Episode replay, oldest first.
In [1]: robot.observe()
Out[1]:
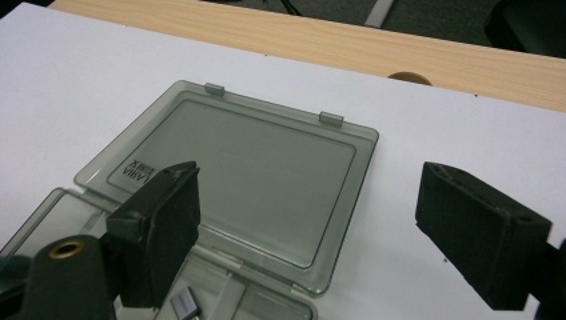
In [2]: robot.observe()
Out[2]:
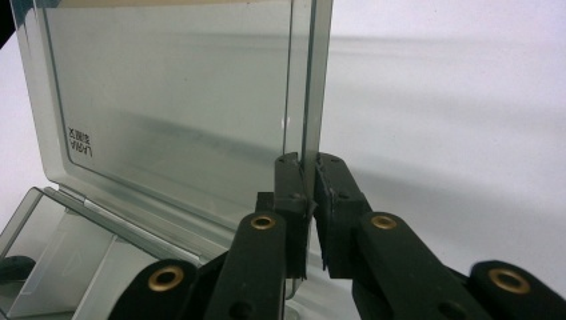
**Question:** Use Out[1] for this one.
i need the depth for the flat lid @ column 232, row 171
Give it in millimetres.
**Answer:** I'd estimate 240 millimeters.

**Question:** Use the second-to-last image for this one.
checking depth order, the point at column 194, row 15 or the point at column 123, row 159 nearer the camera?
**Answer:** That would be the point at column 123, row 159.

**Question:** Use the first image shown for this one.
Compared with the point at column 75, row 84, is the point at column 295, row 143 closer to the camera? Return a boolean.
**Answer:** true

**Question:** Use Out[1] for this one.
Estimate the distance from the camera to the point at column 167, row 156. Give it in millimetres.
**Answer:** Maybe 255 millimeters.

